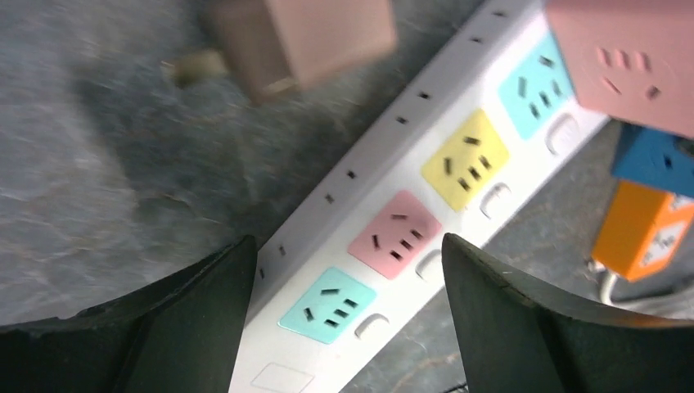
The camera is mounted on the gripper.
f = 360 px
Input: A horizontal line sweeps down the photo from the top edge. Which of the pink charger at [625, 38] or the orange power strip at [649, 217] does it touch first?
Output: The pink charger.
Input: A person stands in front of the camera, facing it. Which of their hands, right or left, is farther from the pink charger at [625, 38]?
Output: Right.
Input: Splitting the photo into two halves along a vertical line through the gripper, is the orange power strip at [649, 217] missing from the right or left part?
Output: Left.
